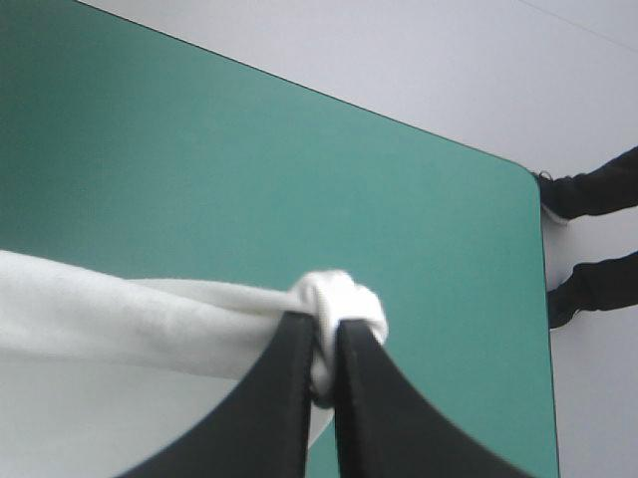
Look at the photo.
Operator: Please report the distance between the lens and the spot at pixel 368,123.
A. 255 millimeters
B. 779 millimeters
C. 537 millimeters
D. 370 millimeters
Robot: C.
Operator: Please report the distance between the lens and the spot at pixel 331,130.
A. 347 millimeters
B. 516 millimeters
Robot: B.
Operator: Please report the distance between the lens and the spot at pixel 274,115.
A. 287 millimeters
B. 95 millimeters
C. 500 millimeters
D. 165 millimeters
Robot: C.
